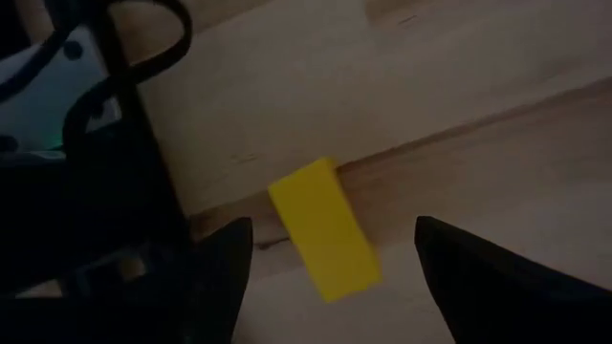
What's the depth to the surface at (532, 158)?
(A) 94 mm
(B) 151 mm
B
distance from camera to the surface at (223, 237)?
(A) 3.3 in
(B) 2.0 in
A
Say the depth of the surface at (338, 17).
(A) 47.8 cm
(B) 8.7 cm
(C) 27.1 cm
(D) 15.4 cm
D
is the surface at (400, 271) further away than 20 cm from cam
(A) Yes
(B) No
B
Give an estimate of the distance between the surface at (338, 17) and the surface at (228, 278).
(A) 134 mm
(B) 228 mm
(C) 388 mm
A
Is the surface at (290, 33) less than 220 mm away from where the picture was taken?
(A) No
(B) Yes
B
